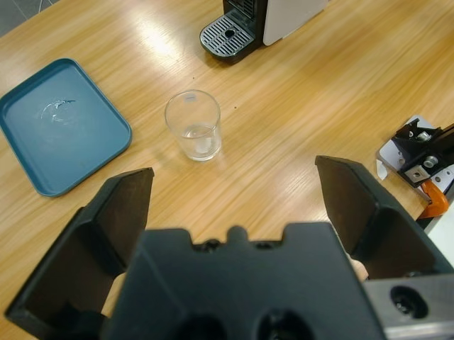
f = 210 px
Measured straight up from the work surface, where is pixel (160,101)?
0.0 cm
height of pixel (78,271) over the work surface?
24.8 cm
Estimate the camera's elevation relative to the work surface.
32.1 cm
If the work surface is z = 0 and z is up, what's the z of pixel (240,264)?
26.9 cm
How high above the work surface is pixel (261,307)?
27.5 cm
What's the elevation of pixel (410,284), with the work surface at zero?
26.9 cm
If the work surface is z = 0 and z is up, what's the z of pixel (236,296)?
27.4 cm
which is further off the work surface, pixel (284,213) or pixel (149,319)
Pixel (149,319)
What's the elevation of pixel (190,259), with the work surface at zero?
26.8 cm
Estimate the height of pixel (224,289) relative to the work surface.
27.3 cm
